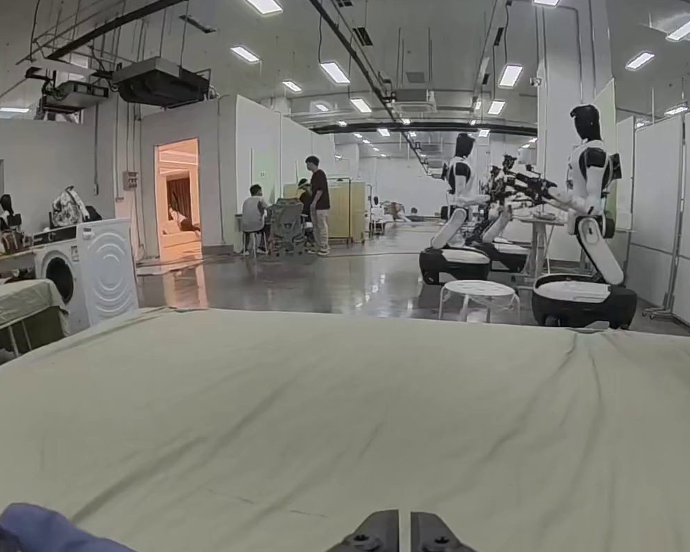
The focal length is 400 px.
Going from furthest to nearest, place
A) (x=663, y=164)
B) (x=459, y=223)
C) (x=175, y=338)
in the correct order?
(x=459, y=223), (x=663, y=164), (x=175, y=338)

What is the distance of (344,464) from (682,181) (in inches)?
142.75

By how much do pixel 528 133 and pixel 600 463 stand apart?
27.769 ft

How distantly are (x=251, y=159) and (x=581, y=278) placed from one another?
675.6 centimetres

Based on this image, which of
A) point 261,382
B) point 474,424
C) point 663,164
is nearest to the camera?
point 474,424

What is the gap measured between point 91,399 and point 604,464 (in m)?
0.866

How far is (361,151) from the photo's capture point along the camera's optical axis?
8.137 metres

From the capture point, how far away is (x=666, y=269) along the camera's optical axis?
108.51 inches

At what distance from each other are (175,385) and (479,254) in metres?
3.690

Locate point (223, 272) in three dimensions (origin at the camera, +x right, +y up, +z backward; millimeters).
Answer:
(-1813, 86, -5828)

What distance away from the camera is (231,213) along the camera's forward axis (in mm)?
7552

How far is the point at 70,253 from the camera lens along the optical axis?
2.429 m

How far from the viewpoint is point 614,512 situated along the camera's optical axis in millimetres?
305

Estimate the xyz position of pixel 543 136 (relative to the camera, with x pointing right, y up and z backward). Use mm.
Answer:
(2949, 2277, -5467)

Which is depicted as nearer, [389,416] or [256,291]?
[389,416]

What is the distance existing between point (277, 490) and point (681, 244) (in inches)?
141.93

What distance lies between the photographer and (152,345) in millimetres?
956

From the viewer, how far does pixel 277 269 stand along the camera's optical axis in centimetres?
577.2

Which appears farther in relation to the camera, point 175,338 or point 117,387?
point 175,338

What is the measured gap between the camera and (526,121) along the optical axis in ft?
24.737

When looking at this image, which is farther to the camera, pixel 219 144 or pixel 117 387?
pixel 219 144

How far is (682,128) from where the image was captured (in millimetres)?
2422

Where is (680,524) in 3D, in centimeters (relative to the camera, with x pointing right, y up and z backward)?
(35.7, -25.3, -25.9)
